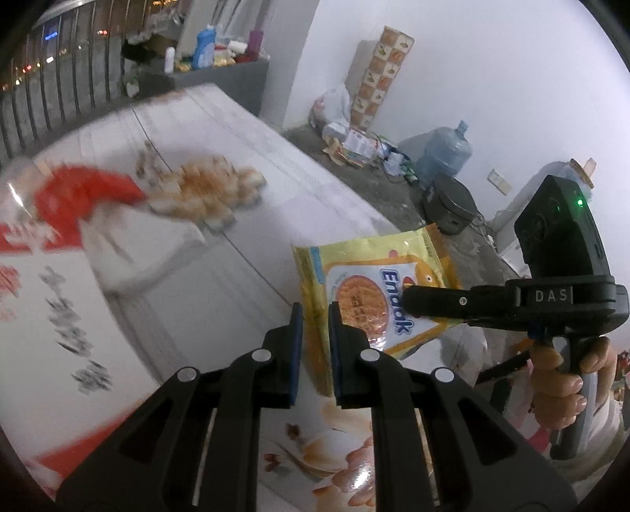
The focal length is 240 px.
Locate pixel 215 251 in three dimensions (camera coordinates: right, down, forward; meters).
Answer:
(-0.075, 0.001, 0.169)

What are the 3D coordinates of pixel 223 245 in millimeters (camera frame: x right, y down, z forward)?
(-71, -4, 175)

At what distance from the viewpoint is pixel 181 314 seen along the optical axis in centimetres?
13.5

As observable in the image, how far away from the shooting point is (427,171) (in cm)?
126.2

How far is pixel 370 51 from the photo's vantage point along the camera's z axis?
114.2cm

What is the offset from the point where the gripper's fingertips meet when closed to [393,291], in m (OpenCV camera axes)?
(0.051, -0.008, 0.022)

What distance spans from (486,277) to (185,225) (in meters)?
1.315

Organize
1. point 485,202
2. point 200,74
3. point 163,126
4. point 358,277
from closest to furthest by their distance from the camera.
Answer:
point 358,277 < point 163,126 < point 200,74 < point 485,202

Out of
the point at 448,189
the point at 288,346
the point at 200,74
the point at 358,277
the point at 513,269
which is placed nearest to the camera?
the point at 288,346

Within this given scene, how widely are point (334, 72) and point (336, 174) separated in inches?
29.27

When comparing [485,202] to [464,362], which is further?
[485,202]

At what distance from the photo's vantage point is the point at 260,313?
6.01 inches

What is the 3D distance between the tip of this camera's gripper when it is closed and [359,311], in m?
0.030

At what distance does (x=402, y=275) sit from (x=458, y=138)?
134.9 centimetres

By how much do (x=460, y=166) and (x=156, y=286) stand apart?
1.512 m

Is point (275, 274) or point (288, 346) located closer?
point (288, 346)

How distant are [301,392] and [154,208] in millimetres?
185

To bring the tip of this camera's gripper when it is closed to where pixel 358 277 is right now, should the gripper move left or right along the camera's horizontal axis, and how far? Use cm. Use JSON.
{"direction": "right", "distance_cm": 2.7}

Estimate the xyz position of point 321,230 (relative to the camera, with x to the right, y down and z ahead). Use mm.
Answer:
(4, -18, 213)

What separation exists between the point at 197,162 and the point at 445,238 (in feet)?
3.810

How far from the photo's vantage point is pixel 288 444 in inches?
4.15

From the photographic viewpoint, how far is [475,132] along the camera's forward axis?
1.109m

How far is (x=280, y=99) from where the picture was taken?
1147 millimetres

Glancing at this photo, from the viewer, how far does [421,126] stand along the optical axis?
4.276 feet

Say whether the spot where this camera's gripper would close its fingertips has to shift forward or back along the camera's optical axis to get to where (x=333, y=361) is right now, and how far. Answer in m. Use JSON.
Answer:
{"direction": "back", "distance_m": 0.048}

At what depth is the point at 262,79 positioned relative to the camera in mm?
981

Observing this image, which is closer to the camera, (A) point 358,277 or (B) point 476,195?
(A) point 358,277
